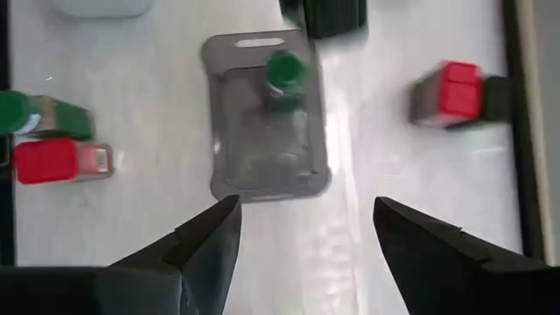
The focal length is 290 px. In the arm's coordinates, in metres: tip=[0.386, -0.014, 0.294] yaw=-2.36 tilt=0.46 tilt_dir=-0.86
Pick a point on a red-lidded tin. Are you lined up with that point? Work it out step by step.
Red-lidded tin: pixel (57, 160)
Where the gripper would land: (281, 194)
Gap right in the image ≈ -0.254 m
Gap up in the image ≈ 0.039 m
Image right, in the arm's axes = (cos(yaw), sin(yaw)) = (cos(-2.36), sin(-2.36)) = (-0.710, -0.704)
Image up, in the arm's axes = (-sin(yaw), cos(yaw)) = (0.704, -0.710)
Move = gap right × image right + gap up × image up = -0.254 × (-0.710, -0.704) + 0.039 × (0.704, -0.710) = (0.208, 0.151) m
New position = tip + move = (0.386, -0.014) + (0.208, 0.151) = (0.594, 0.137) m
Distance to move = √(0.208² + 0.151²) = 0.257 m
Lined up (within 0.02 m)? 0.257 ≥ 0.02, so no
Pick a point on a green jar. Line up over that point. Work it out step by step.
Green jar: pixel (39, 117)
Where the gripper would land: (281, 194)
Gap right in the image ≈ -0.263 m
Gap up in the image ≈ 0.084 m
Image right, in the arm's axes = (cos(yaw), sin(yaw)) = (cos(-2.36), sin(-2.36)) = (-0.710, -0.704)
Image up, in the arm's axes = (-sin(yaw), cos(yaw)) = (0.704, -0.710)
Move = gap right × image right + gap up × image up = -0.263 × (-0.710, -0.704) + 0.084 × (0.704, -0.710) = (0.246, 0.126) m
New position = tip + move = (0.386, -0.014) + (0.246, 0.126) = (0.632, 0.112) m
Distance to move = √(0.246² + 0.126²) = 0.276 m
Lined up already (within 0.02 m)? 0.276 ≥ 0.02, so no
